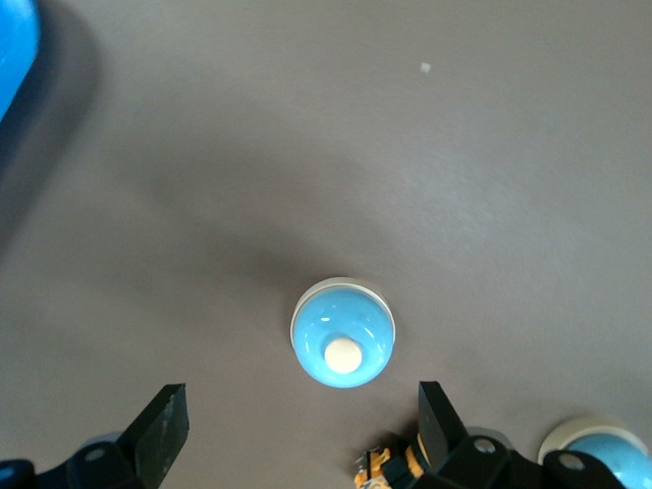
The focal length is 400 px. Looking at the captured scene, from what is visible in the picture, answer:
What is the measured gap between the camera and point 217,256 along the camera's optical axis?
245 mm

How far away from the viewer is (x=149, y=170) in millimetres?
237

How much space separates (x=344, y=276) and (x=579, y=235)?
0.472 feet

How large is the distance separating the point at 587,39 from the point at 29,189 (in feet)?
1.116

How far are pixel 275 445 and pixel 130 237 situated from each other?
0.550 feet

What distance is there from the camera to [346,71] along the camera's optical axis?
224 millimetres

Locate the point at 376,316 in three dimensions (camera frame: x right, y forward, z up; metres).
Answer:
(0.027, 0.219, -0.039)

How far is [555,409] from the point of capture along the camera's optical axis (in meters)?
0.257

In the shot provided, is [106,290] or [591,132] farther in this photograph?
[106,290]

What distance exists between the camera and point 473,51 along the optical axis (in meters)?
0.220

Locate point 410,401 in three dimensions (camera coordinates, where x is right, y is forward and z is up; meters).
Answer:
(0.054, 0.259, -0.103)

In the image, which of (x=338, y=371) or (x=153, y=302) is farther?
(x=153, y=302)

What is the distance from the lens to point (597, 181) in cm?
23.1

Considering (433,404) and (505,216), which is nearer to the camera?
(433,404)

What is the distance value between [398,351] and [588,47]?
208 mm

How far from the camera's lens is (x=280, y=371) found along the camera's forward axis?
10.15 inches

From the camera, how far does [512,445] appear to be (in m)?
0.263

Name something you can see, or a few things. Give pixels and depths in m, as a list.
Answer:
- blue bell (343, 332): 0.212 m
